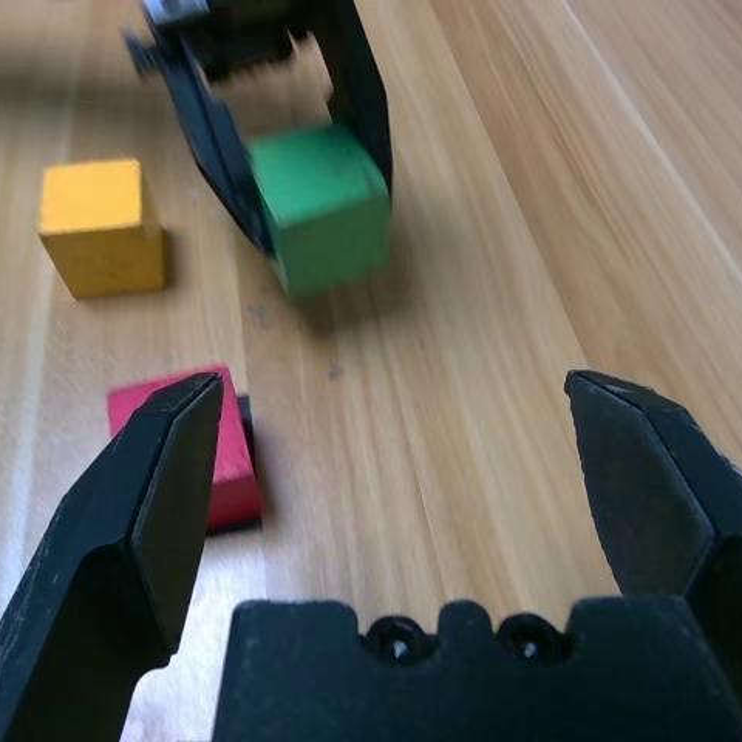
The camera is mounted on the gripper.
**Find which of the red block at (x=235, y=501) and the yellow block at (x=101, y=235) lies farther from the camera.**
The yellow block is further.

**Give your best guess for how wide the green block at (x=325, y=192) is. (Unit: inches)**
Something like 1.7 in.

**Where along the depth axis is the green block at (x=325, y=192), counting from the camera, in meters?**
0.211 m.

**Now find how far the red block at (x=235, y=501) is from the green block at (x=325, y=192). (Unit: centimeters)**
It's about 10.9 cm.

